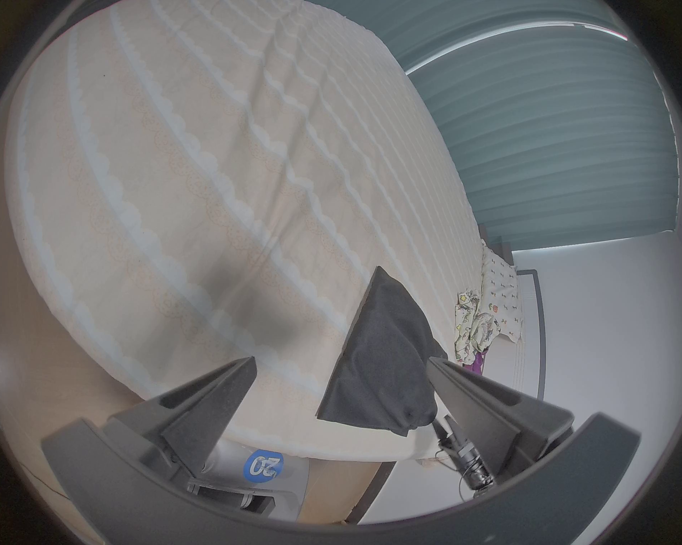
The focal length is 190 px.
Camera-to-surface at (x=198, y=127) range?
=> About 0.116 meters.
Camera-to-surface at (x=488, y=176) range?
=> About 1.136 meters.
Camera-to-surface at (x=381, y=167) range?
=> About 0.315 meters.
